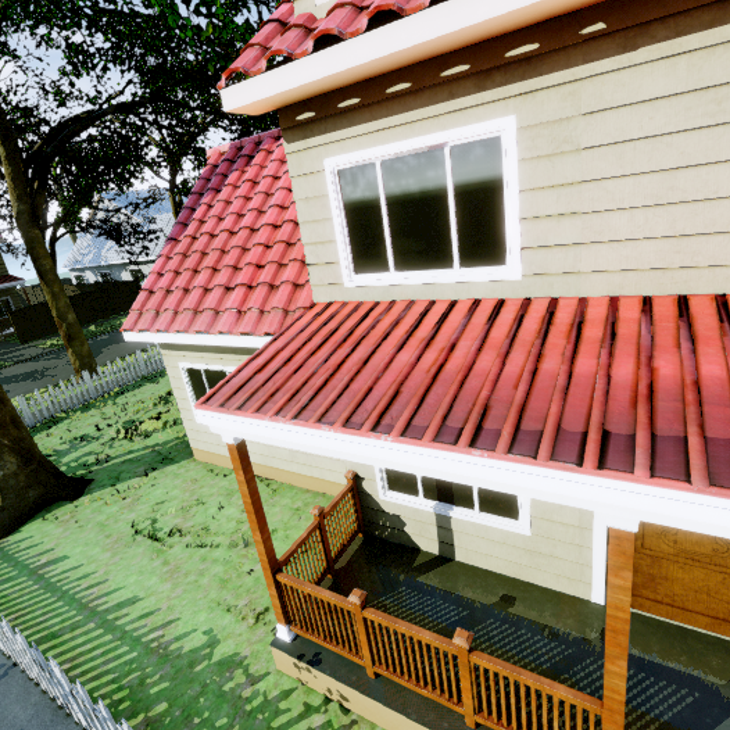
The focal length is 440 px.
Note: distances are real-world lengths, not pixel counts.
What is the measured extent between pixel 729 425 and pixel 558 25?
3.08 metres

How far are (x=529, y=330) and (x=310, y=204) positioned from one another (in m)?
2.84

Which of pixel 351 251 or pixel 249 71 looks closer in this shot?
pixel 249 71

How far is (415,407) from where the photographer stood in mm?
3223

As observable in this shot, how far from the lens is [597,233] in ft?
12.2

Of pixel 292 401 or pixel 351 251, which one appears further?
pixel 351 251

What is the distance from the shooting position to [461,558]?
5.90 meters

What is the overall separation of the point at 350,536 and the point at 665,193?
5416 millimetres

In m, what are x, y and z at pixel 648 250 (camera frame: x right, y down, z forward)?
(2.29, -0.93, 3.59)

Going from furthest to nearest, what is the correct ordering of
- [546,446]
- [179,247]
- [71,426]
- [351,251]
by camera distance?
[71,426] > [179,247] > [351,251] > [546,446]

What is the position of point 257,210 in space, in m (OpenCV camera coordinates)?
(-2.02, -2.92, 8.22)

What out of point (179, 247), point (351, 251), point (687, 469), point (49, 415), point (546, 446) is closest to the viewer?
point (687, 469)

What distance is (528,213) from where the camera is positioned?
3.92m

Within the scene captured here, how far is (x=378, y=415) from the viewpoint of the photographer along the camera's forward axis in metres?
3.25

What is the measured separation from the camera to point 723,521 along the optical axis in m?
2.17

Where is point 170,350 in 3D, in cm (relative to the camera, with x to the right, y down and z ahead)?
(-400, -32, 904)

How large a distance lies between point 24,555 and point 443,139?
9.67 metres

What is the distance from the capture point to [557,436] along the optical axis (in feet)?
8.81

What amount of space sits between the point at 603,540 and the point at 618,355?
2592 millimetres

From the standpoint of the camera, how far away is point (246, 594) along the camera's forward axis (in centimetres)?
643

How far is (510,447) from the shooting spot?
2707mm

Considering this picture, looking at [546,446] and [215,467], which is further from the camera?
[215,467]

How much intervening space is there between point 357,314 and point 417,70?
2369mm
